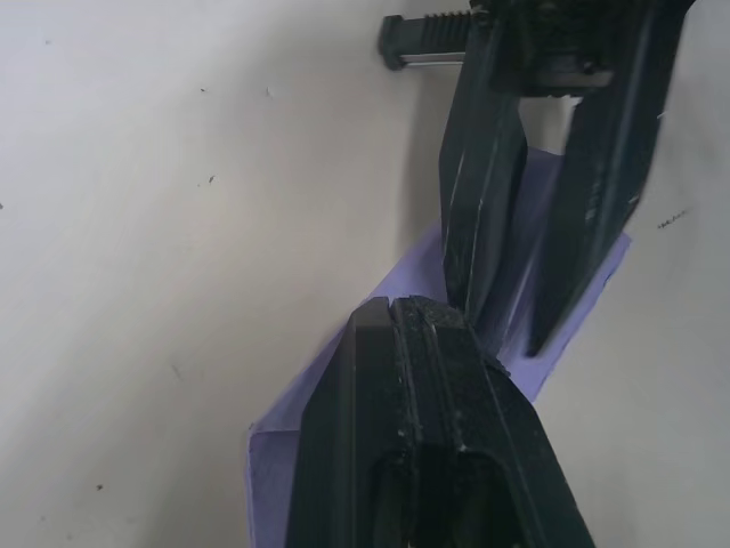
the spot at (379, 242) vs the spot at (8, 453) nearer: spot at (8, 453)
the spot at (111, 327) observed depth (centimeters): 10.3
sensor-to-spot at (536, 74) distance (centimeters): 10.4
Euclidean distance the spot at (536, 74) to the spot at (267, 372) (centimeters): 9.3
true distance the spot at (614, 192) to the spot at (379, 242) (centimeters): 5.7
